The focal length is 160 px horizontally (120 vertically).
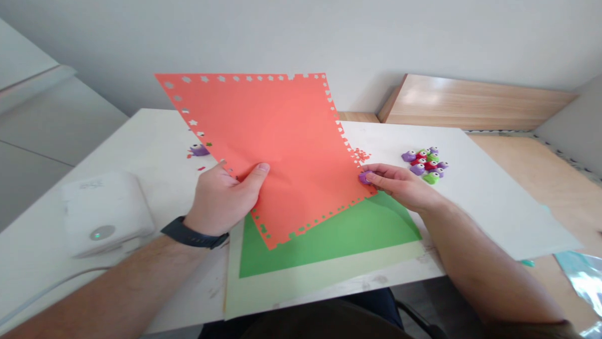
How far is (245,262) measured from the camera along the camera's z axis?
24.5cm

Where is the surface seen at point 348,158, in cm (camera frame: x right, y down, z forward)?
(9.1, -2.9, 28.5)

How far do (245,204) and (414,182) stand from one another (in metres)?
0.24

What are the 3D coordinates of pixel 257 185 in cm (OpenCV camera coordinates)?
(-5.6, 2.7, 23.0)

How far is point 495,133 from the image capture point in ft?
3.39

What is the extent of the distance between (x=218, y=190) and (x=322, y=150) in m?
0.17

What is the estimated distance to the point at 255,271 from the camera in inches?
9.42

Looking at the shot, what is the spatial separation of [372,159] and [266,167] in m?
0.27

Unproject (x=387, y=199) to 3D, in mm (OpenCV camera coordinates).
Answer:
(169, 77, 282)

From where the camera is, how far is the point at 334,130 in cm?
27.5

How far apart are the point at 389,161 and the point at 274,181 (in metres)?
0.30

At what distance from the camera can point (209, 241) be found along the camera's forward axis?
20.6 cm

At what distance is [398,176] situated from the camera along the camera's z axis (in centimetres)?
23.9

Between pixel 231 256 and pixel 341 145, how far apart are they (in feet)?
0.93

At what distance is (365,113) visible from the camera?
3.165 feet

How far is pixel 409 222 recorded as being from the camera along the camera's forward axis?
266mm

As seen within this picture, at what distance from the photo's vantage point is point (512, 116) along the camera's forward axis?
0.98 metres
